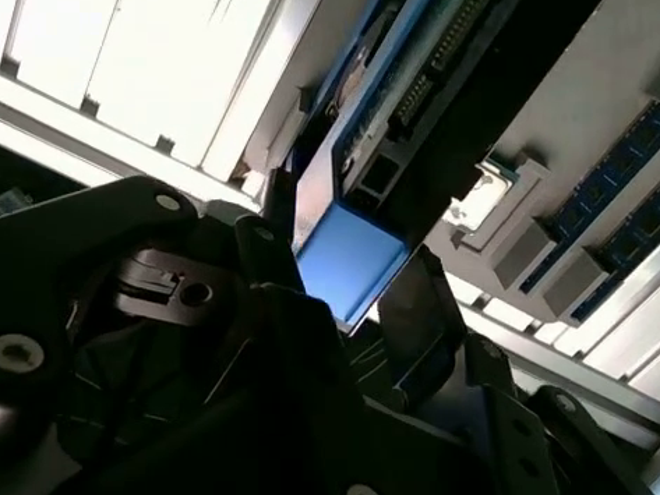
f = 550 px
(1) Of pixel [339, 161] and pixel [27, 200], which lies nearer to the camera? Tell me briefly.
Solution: Pixel [339, 161], I think.
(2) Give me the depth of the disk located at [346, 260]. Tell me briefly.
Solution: The depth is 12.9 cm.
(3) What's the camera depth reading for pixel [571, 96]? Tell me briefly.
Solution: Depth: 26.7 cm.
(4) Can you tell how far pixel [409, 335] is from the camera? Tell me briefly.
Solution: It's roughly 13.4 cm from the lens.
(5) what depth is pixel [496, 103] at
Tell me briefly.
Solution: Looks like 11.8 cm.
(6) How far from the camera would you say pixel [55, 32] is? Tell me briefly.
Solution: I'd estimate 25.2 cm.
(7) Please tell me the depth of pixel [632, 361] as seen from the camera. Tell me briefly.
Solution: About 35.6 cm from the camera.
